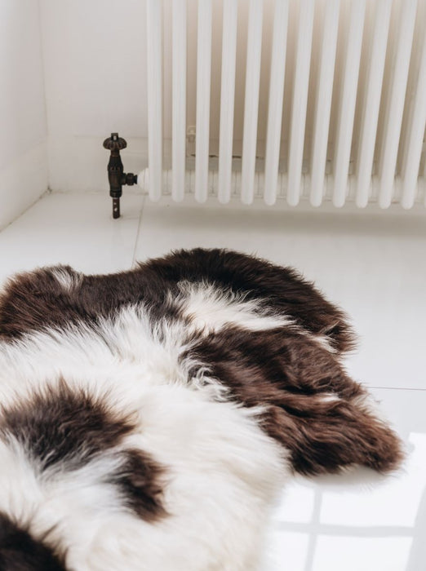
[request] How much distance separates the camera from the radiator pipe? Measure in m. Tell me briefly.
[reply] About 2.09 m.
[request] For point (x=176, y=361) and point (x=110, y=480), which is farther from the camera? Answer in a sentence.
[reply] Point (x=176, y=361) is further.
[request] Estimate the camera's range to point (x=107, y=426). Measure in m. Answer in a sentence.
[reply] It's roughly 1.37 m from the lens.
